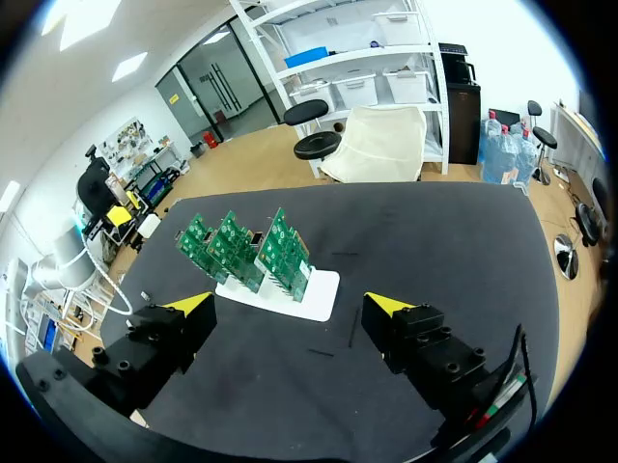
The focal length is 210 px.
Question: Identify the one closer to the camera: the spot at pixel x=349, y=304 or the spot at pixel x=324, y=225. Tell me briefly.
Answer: The spot at pixel x=349, y=304 sits closer.

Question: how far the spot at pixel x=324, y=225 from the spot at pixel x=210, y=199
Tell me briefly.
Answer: Straight line: 0.457 m.

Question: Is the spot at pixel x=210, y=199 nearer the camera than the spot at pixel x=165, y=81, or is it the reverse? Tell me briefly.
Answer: The spot at pixel x=210, y=199 is the nearer one.

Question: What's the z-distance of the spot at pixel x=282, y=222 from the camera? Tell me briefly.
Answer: It's about 0.217 m away.

